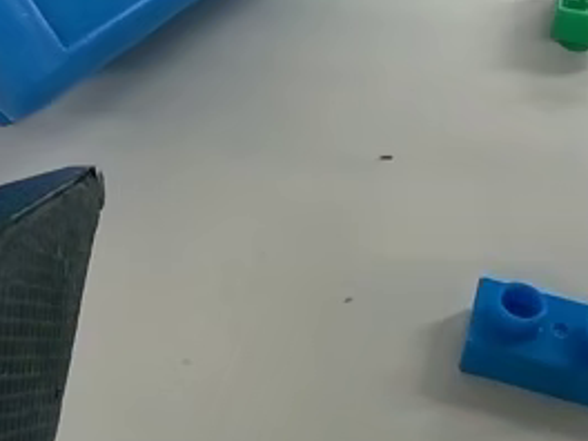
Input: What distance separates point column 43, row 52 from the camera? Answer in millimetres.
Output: That's 174 millimetres.
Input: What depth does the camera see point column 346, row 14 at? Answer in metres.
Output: I'd estimate 0.241 metres.
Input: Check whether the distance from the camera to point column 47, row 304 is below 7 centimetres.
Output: no
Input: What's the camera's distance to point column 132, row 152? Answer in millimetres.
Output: Somewhere near 202 millimetres.
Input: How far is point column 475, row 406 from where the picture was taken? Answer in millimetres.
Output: It's 160 millimetres away.
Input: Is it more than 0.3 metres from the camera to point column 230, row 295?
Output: no
